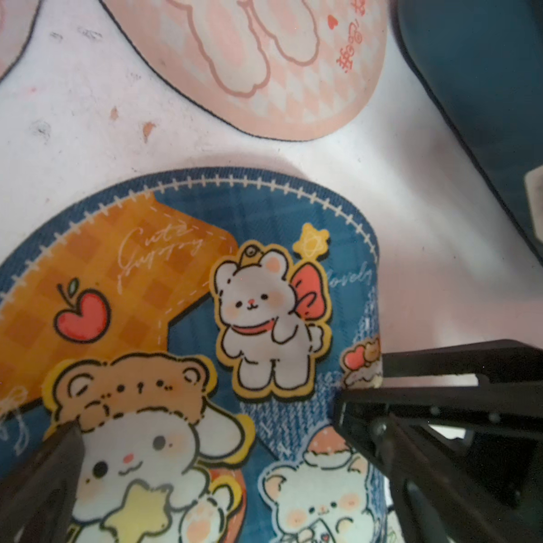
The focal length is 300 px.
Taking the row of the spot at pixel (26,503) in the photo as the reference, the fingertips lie above it.
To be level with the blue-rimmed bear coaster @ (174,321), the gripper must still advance 3 cm.
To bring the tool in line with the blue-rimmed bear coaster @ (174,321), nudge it left.
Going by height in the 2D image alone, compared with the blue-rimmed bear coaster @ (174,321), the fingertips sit lower.
